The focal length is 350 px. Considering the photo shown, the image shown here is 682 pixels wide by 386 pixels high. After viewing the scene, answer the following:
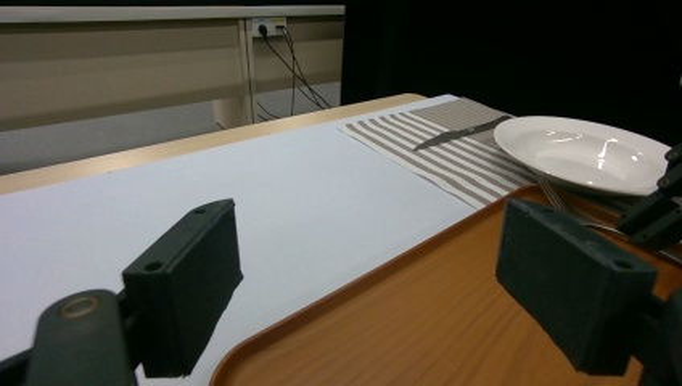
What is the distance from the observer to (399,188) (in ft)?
1.30

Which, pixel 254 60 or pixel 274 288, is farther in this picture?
pixel 254 60

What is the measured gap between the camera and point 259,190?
37.6 centimetres

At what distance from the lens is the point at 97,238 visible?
0.29 m

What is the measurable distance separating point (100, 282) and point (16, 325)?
4.9cm

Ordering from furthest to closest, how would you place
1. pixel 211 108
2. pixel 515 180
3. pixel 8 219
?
pixel 211 108, pixel 515 180, pixel 8 219

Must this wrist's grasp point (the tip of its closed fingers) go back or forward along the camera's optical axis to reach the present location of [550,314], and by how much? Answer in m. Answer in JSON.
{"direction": "back", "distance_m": 0.034}

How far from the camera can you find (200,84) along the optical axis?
148.7 cm

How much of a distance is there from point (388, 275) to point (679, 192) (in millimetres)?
230

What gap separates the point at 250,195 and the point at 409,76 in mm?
937

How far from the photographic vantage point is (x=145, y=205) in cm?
34.1

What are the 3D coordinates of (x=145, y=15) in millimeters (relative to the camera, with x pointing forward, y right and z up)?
(1259, -711, 648)

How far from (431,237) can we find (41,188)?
0.39 m

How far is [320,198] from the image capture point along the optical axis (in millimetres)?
369

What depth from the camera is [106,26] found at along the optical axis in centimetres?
122.2

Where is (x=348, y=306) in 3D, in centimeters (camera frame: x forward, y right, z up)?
(24.8, 0.5, -8.0)

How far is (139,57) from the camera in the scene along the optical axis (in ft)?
4.32

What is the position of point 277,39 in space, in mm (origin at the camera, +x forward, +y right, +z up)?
(1571, -288, 695)

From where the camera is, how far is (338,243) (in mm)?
310

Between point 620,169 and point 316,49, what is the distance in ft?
4.96

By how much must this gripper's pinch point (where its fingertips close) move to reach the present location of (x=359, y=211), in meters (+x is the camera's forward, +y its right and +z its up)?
(0.241, 0.009, -0.011)

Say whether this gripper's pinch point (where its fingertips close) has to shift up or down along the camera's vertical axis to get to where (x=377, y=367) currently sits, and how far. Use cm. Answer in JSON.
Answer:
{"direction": "down", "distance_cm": 9.8}

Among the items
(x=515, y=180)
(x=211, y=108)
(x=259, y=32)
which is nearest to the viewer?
(x=515, y=180)

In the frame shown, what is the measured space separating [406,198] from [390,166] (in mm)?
72

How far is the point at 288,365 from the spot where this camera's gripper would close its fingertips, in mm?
140

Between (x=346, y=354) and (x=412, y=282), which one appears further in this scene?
(x=412, y=282)

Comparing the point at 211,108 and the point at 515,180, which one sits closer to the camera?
the point at 515,180
